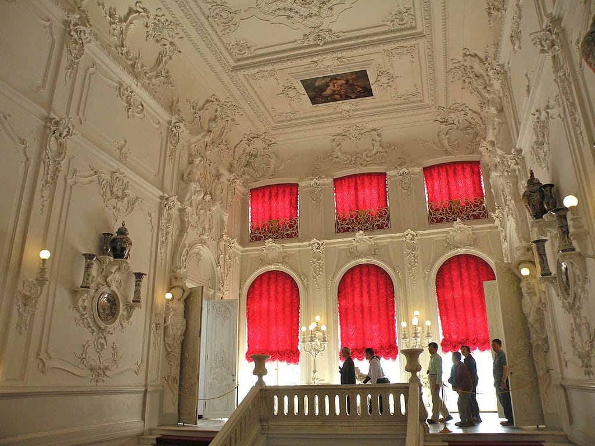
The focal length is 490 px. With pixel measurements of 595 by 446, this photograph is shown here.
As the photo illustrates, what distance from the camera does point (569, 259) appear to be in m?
5.29

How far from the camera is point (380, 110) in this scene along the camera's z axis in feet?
42.5

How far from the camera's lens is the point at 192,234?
1123 centimetres

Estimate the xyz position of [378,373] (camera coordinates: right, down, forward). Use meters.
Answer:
(1.61, 2.99, 9.62)

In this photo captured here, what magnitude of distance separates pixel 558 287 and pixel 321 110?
826cm

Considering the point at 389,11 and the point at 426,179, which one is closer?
the point at 389,11

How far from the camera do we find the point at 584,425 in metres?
6.24

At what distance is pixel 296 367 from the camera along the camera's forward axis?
1264 cm

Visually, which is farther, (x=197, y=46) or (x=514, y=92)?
(x=197, y=46)

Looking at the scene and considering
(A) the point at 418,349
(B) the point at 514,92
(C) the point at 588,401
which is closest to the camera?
(C) the point at 588,401

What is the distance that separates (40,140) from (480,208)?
1027 cm

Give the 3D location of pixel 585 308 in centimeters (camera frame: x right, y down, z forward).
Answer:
(330, 98, 556)

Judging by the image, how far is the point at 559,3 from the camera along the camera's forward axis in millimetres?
5320

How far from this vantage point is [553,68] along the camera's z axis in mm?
5531

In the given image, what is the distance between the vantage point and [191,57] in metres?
10.5

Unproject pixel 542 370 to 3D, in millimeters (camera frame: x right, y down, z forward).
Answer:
(3993, 2406, 7898)

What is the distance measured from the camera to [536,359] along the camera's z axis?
8.05 metres

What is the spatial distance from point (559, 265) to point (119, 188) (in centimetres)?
719

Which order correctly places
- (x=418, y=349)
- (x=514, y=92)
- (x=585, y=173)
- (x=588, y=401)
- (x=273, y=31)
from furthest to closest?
1. (x=273, y=31)
2. (x=514, y=92)
3. (x=418, y=349)
4. (x=588, y=401)
5. (x=585, y=173)

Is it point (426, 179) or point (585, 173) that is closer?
point (585, 173)

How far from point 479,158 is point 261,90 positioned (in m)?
6.15

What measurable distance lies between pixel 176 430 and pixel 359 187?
810 cm

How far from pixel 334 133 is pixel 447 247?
447cm
